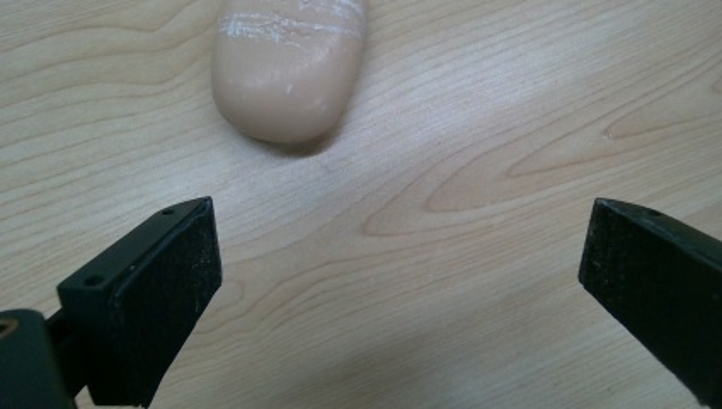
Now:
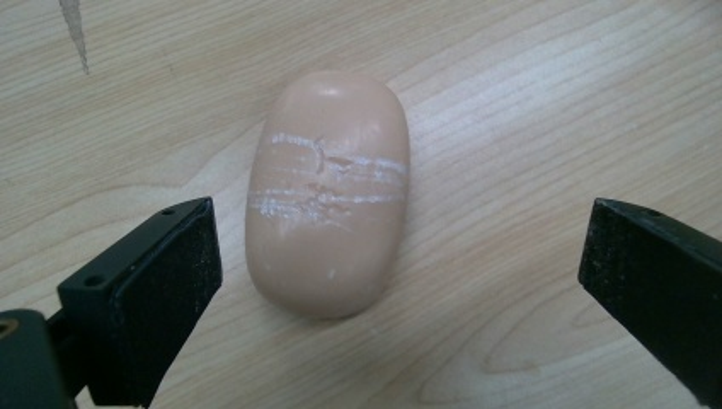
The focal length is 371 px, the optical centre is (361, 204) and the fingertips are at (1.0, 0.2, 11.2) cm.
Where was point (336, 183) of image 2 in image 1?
[298, 11]
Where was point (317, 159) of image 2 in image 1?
out of view
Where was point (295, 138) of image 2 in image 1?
out of view
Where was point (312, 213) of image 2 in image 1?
[275, 35]
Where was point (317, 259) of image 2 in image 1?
[277, 75]
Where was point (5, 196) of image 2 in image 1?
out of view
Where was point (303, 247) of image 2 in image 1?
[265, 64]
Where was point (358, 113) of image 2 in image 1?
out of view
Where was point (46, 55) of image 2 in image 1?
out of view
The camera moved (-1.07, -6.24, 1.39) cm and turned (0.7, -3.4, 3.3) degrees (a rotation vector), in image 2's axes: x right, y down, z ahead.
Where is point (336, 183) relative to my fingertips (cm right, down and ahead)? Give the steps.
Same point in image 1: (298, 11)
Lens distortion: small
With the camera's turn undone = (298, 11) rotated by (-0.7, 3.4, -3.3) degrees = (310, 22)
Disparity in y = 22 − 183 = -161 px
Pixels from centre = 22 − 204 = -182 px
Depth = (focal length × move down − pixels from centre × move ahead) / disparity = (371 × (-6.24) − (-182) × 1.39) / (-161) = (-2315.04 − (-252.98)) / (-161) = -2062.06 / (-161) = 12.8 cm
Right of the camera = (x − centre x) × depth / focal length = (336 − 361) × 12.8 / 371 = -0.9 cm
Down from the camera = (y − centre y) × depth / focal length = (183 − 204) × 12.8 / 371 = -0.7 cm
Offset = (right, down, depth) − fingertips = (-0.9, -0.7, 12.8) − (1.0, 0.2, 11.2) = (-1.9, -0.9, 1.6) cm
If I closed now, would that point be between the fingertips? no
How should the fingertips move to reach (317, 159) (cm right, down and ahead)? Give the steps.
Same point in image 1: out of view, so can't triangulate
Depth by eye ≈ 12.8 cm
Right of the camera = (x − centre x) × depth / focal length = (317 − 361) × 12.8 / 371 = -1.5 cm
Down from the camera = (y − centre y) × depth / focal length = (159 − 204) × 12.8 / 371 = -1.6 cm
Offset = (right, down, depth) − fingertips = (-1.5, -1.6, 12.8) − (1.0, 0.2, 11.2) = (-2.5, -1.8, 1.6) cm
If I closed now, would that point be between the fingertips? no
